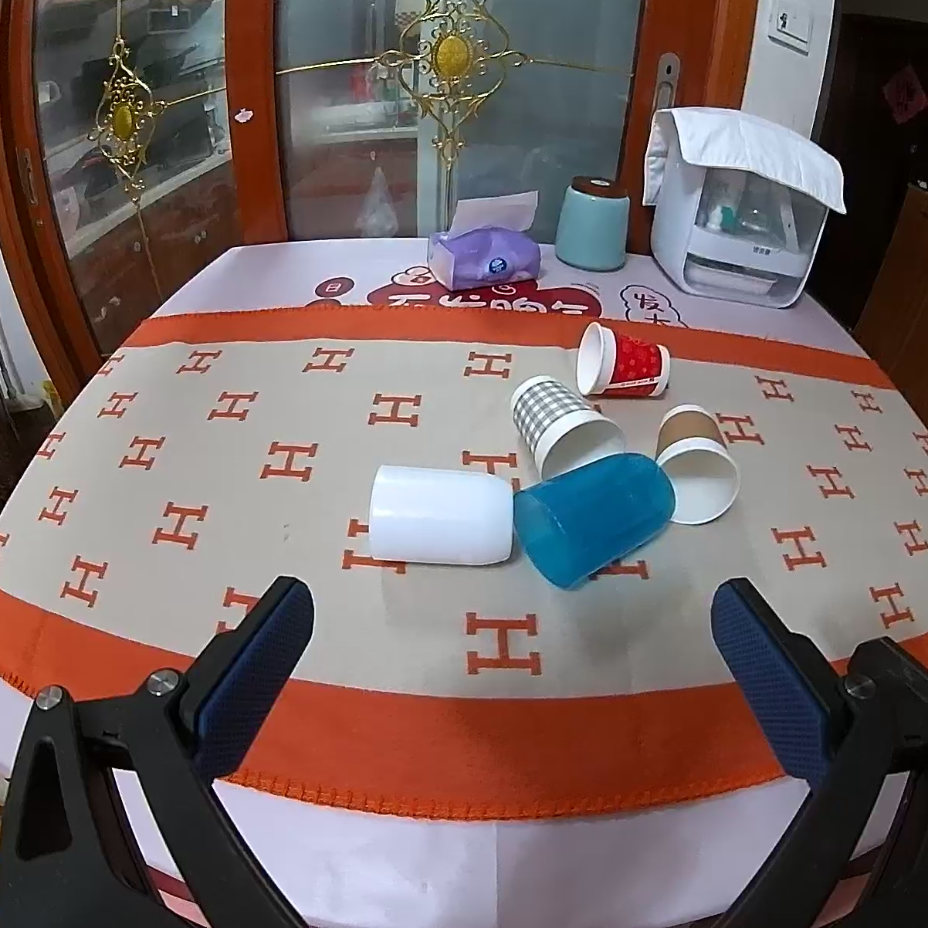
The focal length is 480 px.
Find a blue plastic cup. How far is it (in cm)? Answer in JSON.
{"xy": [584, 518], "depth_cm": 29.6}
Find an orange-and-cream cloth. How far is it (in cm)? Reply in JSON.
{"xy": [219, 455], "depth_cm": 37.6}
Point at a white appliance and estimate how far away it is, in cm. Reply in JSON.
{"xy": [742, 194], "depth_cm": 57.3}
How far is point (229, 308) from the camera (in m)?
0.565
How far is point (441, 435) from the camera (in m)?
0.416
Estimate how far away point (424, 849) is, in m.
0.187
